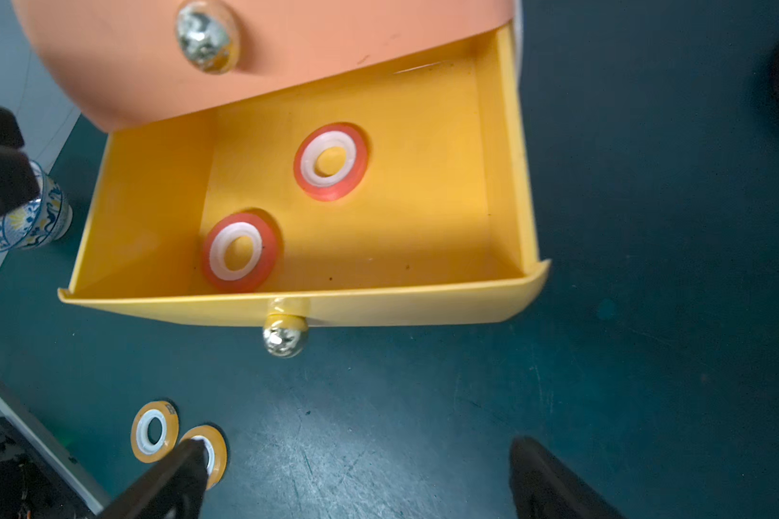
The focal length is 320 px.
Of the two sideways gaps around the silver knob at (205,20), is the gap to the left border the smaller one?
Yes.

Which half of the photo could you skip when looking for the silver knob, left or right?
Right.

